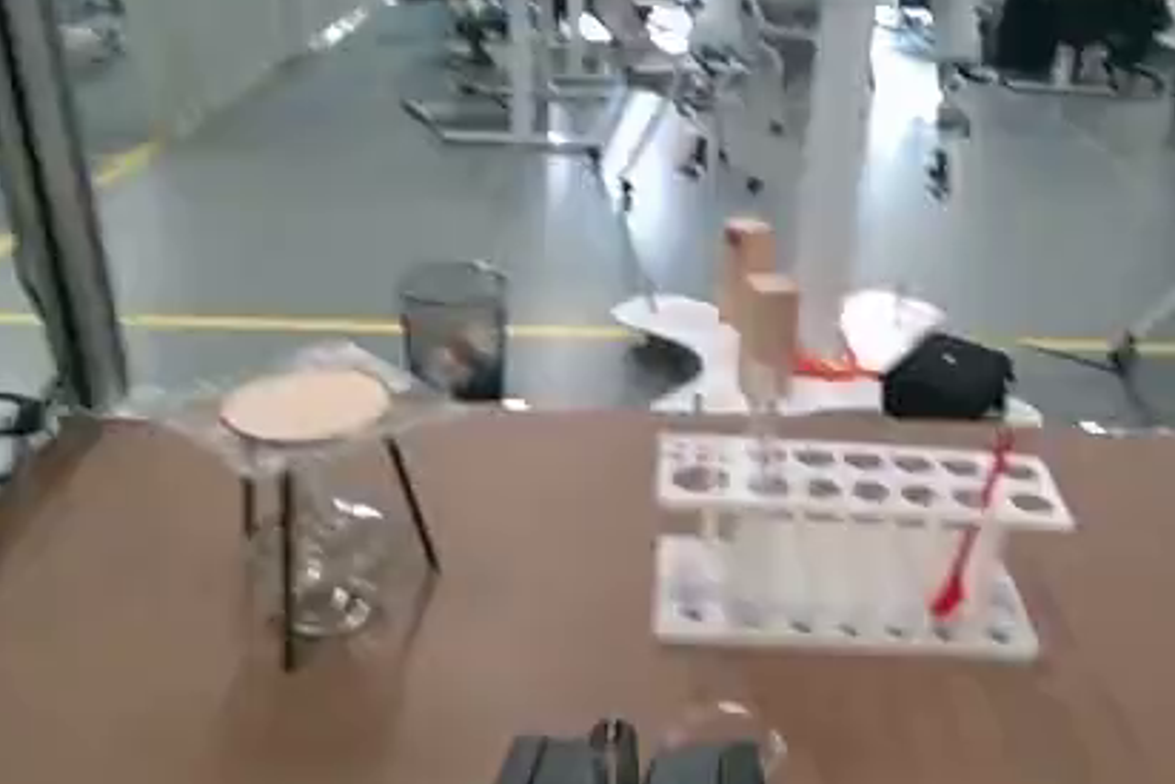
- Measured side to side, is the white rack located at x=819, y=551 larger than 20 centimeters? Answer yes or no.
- no
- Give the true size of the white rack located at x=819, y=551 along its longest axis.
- 21.4 centimeters
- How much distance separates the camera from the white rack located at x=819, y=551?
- 61.4 centimeters
